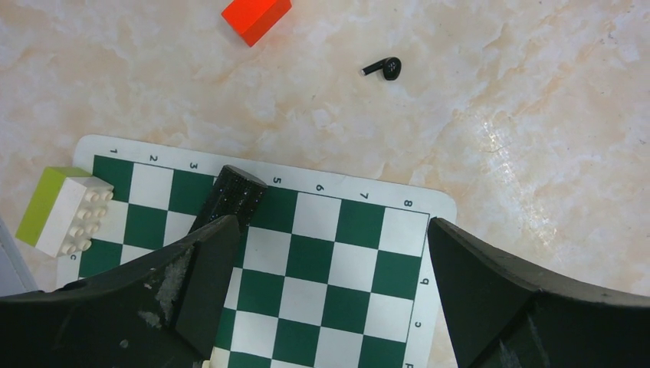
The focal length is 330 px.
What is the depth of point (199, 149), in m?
0.287
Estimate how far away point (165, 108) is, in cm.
28.8
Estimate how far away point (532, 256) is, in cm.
27.1
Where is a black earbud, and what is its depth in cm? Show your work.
Location: (389, 64)
Edge pixels: (363, 68), (401, 68)
Apparent size = 401 - 363 = 38 px
True size ≈ 3.0 cm
Depth = focal length × true size / apparent size = 330 × 3.0 / 38 = 26.1 cm
